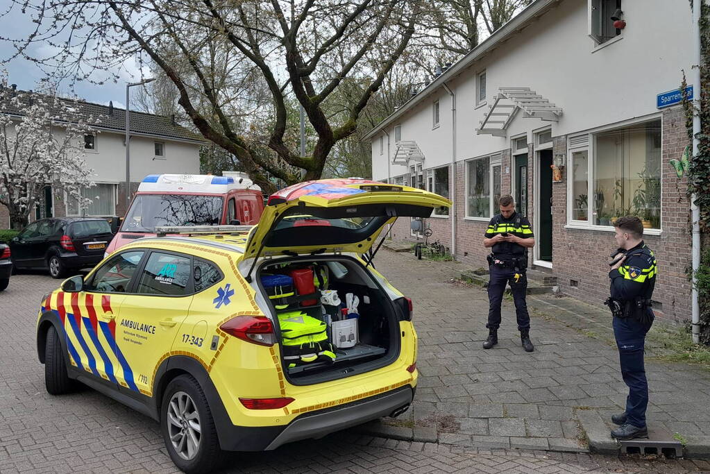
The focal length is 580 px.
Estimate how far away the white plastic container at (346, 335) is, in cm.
430.1
